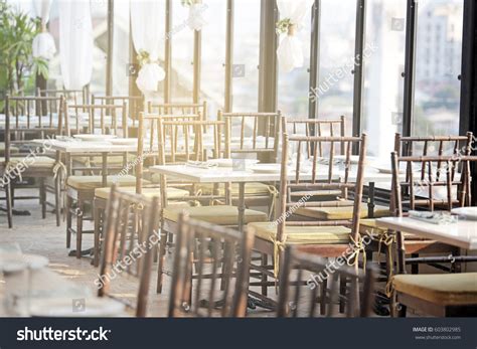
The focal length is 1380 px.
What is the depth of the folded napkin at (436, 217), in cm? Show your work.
Edge pixels: (408, 216), (458, 219)
Physical size: about 16.8 cm
Size in the image = sqrt((458 - 408)^2 + (219 - 216)^2) = 50 px
Depth = focal length * physical size / size in the image = 1380 * 16.8 / 50 = 463.7 cm
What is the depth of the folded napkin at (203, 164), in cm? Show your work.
Edge pixels: (185, 164), (217, 164)
Physical size: about 15.4 cm
Size in the image = 217 - 185 = 32 px
Depth = focal length * physical size / size in the image = 1380 * 15.4 / 32 = 664.1 cm
